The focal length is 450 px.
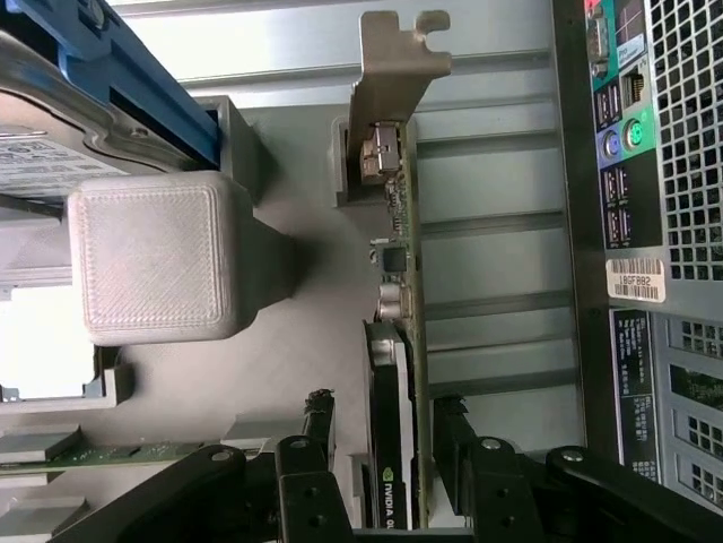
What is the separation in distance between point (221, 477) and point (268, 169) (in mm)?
153

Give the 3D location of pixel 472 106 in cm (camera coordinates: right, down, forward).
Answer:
(5.5, -8.3, 21.7)

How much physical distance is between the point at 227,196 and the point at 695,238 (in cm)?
15.6

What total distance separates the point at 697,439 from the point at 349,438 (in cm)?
15.0

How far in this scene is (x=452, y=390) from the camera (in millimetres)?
221

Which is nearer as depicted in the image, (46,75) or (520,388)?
(46,75)

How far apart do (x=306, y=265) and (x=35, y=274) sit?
0.12 m

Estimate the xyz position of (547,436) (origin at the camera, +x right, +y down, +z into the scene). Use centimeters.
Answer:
(9.3, 7.9, 22.0)

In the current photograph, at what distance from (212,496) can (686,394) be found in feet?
0.64

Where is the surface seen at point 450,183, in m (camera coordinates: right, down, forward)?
(0.044, -0.046, 0.218)

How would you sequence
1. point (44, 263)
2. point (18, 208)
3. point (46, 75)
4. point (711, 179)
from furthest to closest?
point (44, 263), point (18, 208), point (711, 179), point (46, 75)

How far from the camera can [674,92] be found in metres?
0.15

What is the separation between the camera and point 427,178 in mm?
218

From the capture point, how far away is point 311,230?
21.3 centimetres

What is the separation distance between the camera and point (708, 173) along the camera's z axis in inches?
5.64

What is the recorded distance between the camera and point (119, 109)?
0.10 m

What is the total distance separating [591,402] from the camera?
0.21 meters

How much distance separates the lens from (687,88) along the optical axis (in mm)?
148

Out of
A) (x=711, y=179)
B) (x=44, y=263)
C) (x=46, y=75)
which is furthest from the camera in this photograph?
(x=44, y=263)

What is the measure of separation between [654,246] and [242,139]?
0.17m

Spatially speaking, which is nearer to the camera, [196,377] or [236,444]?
[236,444]

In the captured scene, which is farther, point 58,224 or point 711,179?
point 58,224

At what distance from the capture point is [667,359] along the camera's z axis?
0.645ft
